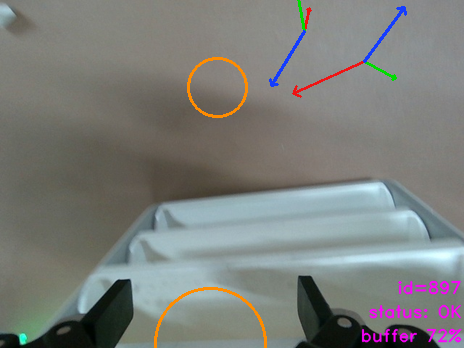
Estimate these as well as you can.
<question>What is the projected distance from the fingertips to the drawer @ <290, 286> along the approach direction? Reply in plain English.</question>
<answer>The remaining forward travel before the fingers are even with the drawer @ <290, 286> is 0.8 in.</answer>
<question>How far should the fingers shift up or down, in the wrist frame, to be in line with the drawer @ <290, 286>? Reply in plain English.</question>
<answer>Viewed through the wrist-mounted camera, the drawer @ <290, 286> is displaced vertically from the gripper's boresight by 0.5 in down.</answer>
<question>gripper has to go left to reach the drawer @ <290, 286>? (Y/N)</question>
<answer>N</answer>
